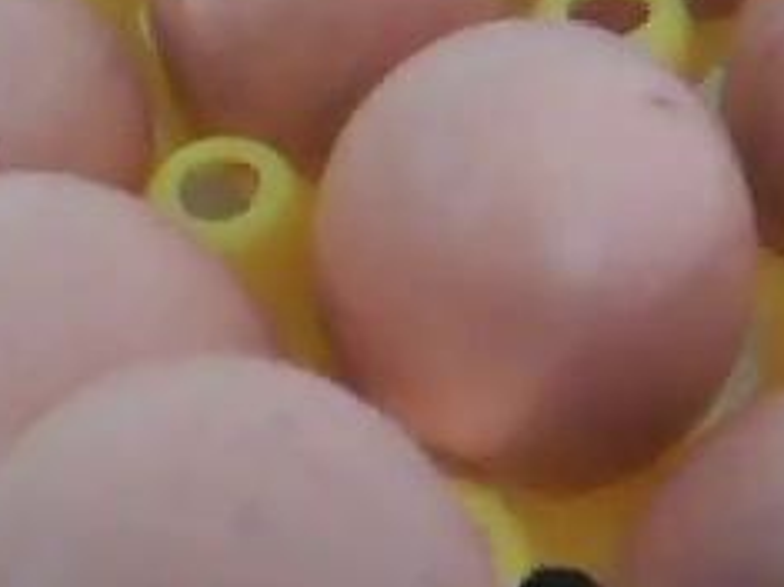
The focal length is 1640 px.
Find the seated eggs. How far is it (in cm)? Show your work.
Position in the image: (532, 241)
Edges: (365, 104), (713, 394)
Span in pixels = √((713 - 365)² + (394 - 104)²) = 453 px
Actual span ≈ 4.2 cm
Distance from the camera = focal length · actual span / span in pixels = 1640 · 4.2 / 453 = 15.2 cm
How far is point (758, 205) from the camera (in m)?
0.17
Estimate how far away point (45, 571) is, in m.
0.10
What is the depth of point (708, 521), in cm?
13.1
